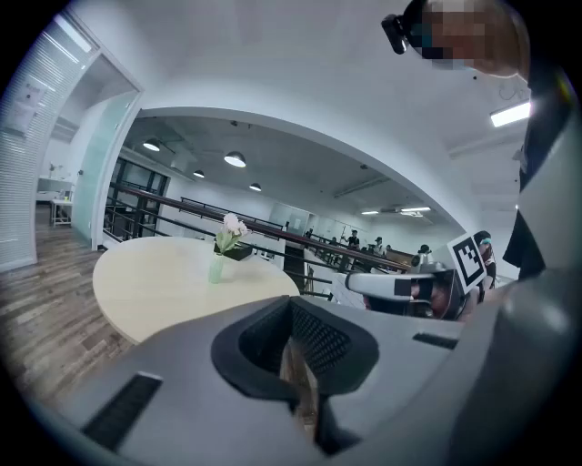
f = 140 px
What distance separates the surface at (195, 210) from the surface at (225, 288)?
1) 3.3 m
2) 1.9 m
3) 1.1 m
4) 0.6 m
Answer: 3)
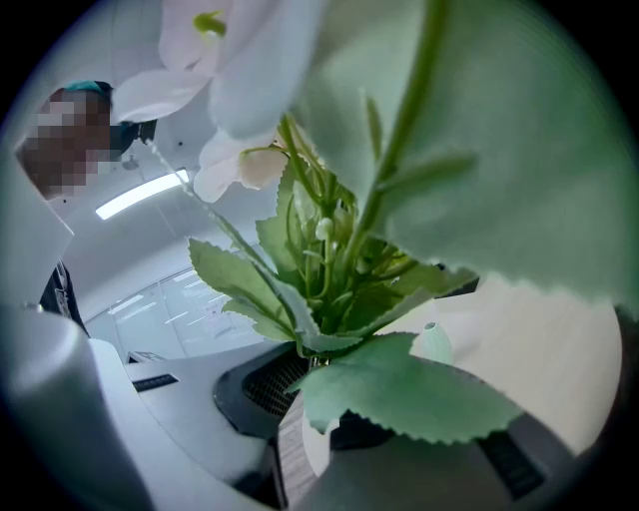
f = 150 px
What distance separates the surface at (232, 314) from the surface at (244, 191)?
1) 1.0 m
2) 2.0 m
Answer: 2)
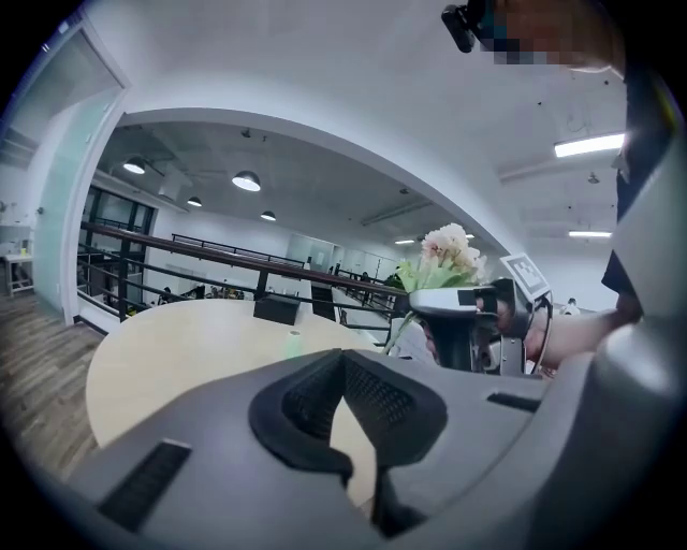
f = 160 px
What distance separates the surface at (452, 182) from the surface at (273, 317)?
1) 6.1 m
2) 3.7 m
3) 2.2 m
Answer: 3)
